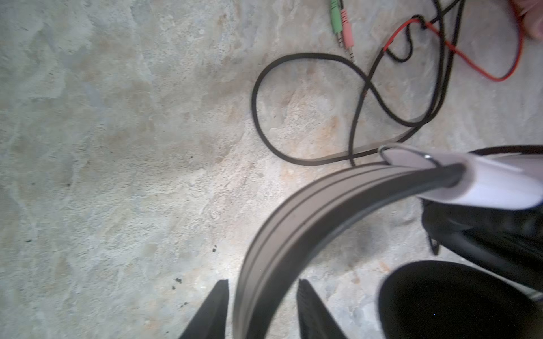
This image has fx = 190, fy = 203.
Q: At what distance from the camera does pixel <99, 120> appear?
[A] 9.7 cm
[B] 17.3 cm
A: [B]
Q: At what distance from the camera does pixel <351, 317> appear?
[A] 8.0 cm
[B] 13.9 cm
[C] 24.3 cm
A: [C]
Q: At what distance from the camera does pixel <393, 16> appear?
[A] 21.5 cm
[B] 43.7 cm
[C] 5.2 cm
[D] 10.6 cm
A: [A]
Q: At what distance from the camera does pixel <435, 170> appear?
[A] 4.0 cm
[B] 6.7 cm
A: [B]
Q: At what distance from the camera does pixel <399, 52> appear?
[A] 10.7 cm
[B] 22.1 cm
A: [B]
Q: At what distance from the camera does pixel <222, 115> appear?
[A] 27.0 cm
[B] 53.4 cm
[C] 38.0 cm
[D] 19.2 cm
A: [D]
